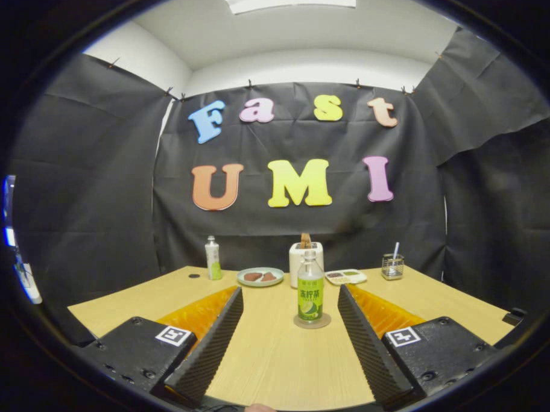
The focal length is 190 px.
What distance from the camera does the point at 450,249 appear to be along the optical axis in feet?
2.534

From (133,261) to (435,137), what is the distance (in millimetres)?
2009

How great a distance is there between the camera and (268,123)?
3.597 feet

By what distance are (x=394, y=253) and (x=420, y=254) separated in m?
0.418

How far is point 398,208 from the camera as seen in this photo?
3.032 feet

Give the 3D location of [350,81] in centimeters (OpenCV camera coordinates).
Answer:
(53.1, -109.7, 107.8)

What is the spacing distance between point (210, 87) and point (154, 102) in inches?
20.45

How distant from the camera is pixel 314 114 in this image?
106.0 centimetres

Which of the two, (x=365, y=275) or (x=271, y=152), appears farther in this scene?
(x=271, y=152)

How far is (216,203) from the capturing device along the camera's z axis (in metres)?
1.063

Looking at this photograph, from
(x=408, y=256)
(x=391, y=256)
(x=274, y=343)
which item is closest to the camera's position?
(x=274, y=343)

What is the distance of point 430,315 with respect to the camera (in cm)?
26.7

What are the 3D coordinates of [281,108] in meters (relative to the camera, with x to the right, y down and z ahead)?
(0.028, -0.723, 1.100)

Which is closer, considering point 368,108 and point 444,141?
point 444,141

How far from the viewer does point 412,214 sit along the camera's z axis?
90.5 centimetres

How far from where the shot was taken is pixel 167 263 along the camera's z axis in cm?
102.3

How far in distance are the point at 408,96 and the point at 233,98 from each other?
4.281 ft
